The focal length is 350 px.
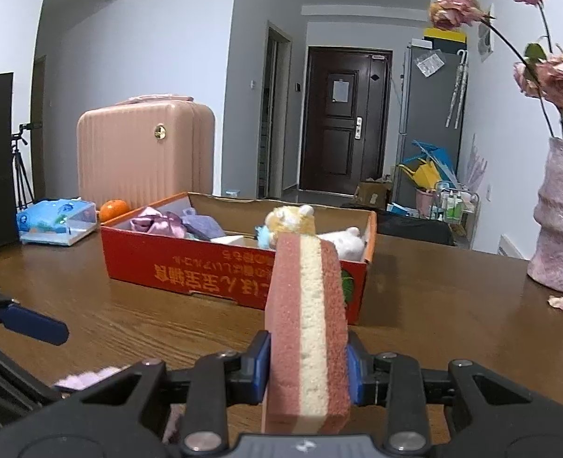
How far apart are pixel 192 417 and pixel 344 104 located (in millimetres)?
4914

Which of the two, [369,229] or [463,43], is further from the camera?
[463,43]

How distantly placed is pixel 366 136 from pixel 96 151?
436.2 cm

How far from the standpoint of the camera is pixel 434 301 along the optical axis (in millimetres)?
390

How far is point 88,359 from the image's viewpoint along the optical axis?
258mm

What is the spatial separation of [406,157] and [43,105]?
170.86 inches

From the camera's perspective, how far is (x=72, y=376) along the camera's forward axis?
0.763ft

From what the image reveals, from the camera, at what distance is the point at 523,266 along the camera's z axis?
1.691 ft

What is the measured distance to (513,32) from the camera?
120.0cm

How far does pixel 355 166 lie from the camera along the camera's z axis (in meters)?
4.747

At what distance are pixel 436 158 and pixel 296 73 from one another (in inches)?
105.88

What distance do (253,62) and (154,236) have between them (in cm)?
323.5

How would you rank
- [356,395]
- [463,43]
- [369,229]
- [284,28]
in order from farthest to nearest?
1. [284,28]
2. [463,43]
3. [369,229]
4. [356,395]

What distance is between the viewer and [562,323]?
32.6cm

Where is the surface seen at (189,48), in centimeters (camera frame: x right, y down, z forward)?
(-83.4, -160.8, 272.5)

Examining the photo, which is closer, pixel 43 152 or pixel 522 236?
pixel 522 236

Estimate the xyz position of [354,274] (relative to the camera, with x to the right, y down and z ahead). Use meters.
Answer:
(0.068, 0.042, 0.320)

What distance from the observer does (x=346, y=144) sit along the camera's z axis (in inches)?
185.03

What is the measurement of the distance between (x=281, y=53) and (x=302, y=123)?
116.0cm

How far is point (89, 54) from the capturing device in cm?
309.0

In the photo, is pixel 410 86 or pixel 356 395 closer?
pixel 356 395

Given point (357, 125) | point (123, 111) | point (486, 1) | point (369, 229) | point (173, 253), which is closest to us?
point (173, 253)

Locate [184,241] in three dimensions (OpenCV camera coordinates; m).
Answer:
(-0.102, 0.012, 0.359)
